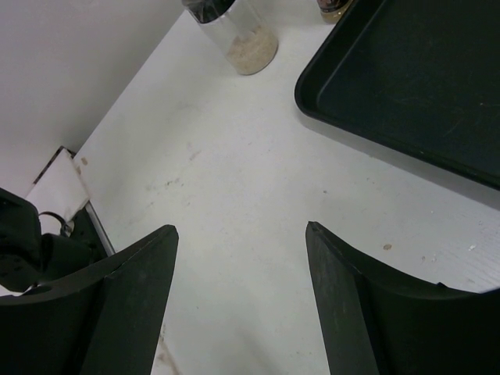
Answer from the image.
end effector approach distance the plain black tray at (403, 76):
17.3 cm
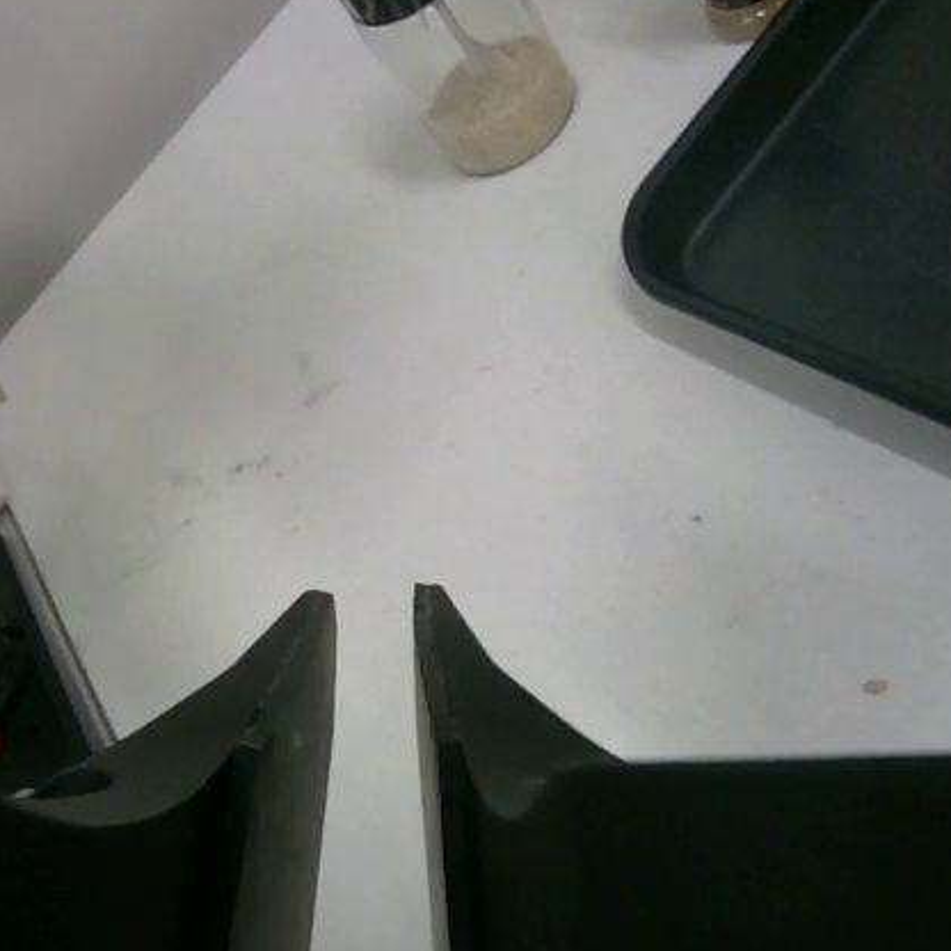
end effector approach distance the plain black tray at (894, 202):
17.5 cm
